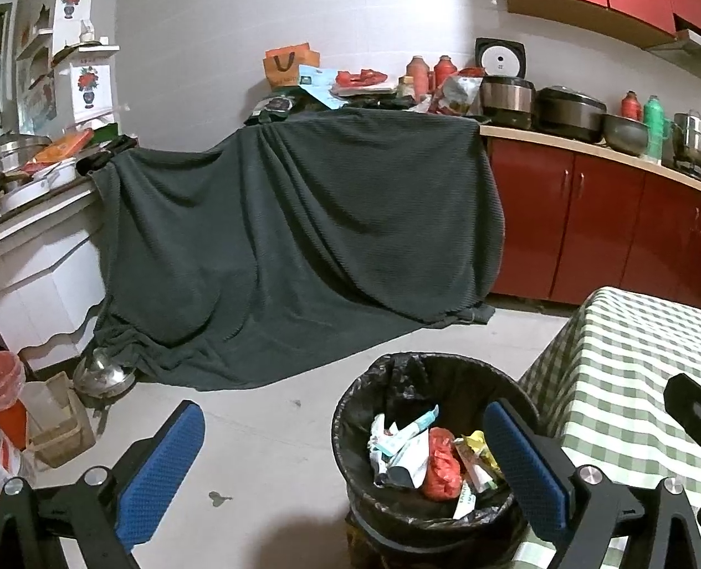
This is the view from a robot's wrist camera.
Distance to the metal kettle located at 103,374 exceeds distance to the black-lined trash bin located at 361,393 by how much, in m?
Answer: ~0.590 metres
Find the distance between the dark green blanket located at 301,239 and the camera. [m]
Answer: ~1.449 metres
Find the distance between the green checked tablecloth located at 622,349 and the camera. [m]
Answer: ~0.296 metres
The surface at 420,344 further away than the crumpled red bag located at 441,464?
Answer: Yes
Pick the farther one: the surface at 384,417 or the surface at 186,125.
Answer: The surface at 186,125
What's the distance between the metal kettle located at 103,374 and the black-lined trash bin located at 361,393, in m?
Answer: ~1.088 metres
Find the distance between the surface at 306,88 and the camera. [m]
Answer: ~1.357 metres
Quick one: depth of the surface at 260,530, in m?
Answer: ~0.648 metres
